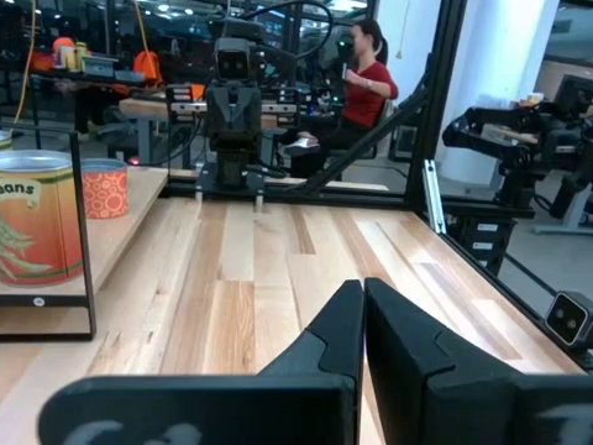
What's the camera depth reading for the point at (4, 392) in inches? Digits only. 11.9
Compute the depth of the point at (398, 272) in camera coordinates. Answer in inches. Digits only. 21.5
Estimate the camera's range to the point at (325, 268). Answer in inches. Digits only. 21.2
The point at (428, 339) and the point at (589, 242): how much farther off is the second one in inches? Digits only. 124.5
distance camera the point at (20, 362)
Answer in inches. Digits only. 13.0
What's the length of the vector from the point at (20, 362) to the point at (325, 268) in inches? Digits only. 13.2
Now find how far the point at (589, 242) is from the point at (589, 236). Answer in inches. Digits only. 7.4
